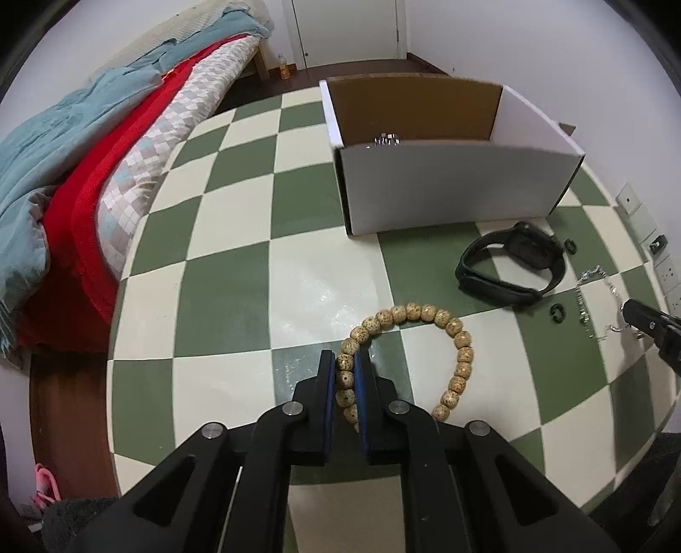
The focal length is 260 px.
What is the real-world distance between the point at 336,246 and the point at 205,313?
0.099 metres

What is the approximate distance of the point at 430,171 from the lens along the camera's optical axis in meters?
0.125

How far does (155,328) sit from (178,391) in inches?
2.13

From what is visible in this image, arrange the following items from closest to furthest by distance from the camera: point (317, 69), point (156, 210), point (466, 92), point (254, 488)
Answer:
point (254, 488) → point (466, 92) → point (156, 210) → point (317, 69)

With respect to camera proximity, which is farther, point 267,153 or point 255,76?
point 255,76

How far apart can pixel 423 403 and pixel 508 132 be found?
0.811 ft

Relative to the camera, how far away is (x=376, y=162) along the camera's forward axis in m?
0.118

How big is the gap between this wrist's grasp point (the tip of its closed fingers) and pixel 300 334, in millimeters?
29

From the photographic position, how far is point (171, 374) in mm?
140

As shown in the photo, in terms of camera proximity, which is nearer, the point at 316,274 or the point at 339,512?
the point at 339,512

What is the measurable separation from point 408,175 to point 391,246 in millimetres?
50

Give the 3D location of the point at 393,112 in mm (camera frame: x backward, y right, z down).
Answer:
(-192, 46, -157)

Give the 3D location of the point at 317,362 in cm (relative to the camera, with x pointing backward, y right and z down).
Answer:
(-13.7, -1.4, 4.0)

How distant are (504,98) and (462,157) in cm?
15.0

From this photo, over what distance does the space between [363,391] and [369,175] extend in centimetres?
10.3

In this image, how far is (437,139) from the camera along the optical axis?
0.711 feet

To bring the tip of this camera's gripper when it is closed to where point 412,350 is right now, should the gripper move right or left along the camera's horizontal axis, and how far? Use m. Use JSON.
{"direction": "right", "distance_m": 0.038}

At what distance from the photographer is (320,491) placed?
0.105 meters

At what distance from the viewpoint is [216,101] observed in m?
0.479

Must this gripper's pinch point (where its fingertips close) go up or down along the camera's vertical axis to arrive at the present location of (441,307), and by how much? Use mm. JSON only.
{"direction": "up", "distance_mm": 24}

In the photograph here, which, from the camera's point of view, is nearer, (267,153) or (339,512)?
(339,512)

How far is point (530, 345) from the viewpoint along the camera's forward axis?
12.6 centimetres

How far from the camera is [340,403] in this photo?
0.120m

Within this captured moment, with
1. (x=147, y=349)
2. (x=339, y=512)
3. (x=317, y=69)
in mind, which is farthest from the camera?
(x=317, y=69)

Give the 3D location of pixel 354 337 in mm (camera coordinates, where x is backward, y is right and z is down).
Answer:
(-135, 6, 26)

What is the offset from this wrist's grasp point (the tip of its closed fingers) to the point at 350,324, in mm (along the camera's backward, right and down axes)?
(-14, 5, -15)

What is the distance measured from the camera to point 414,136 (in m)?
0.215
